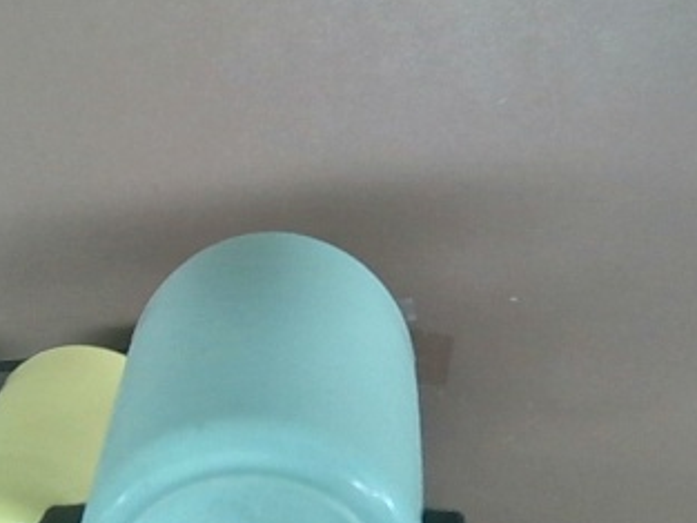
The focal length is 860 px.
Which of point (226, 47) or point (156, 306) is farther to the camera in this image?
point (226, 47)

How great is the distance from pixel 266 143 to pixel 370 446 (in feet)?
0.80

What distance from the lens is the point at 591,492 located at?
39.3 centimetres

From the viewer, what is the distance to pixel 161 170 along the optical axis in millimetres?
372

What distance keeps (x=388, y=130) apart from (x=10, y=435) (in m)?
0.19

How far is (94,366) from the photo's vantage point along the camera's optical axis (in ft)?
0.95

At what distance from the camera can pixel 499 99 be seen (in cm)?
36.0

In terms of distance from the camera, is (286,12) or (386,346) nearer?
(386,346)

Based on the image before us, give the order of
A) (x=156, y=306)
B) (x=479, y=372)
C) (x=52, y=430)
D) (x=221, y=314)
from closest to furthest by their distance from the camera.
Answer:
(x=221, y=314) → (x=156, y=306) → (x=52, y=430) → (x=479, y=372)

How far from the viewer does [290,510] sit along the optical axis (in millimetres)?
135

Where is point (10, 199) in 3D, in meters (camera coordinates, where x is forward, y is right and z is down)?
(0.378, -0.151, -0.028)

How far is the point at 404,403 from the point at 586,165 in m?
0.22

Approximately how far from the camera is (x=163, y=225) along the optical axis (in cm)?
37.7

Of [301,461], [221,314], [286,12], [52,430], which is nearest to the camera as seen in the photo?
[301,461]

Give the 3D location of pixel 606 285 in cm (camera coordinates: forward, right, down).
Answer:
(37.4, 11.0, 1.0)

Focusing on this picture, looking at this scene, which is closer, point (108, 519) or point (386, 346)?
point (108, 519)

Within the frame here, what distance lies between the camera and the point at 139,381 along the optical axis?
0.16m

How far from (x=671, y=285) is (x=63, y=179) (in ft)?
0.88

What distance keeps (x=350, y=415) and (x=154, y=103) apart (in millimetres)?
253

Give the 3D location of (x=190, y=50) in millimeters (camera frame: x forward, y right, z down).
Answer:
(361, -67, -90)

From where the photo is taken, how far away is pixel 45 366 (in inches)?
11.44

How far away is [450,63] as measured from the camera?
0.36 m

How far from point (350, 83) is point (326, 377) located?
0.23 m
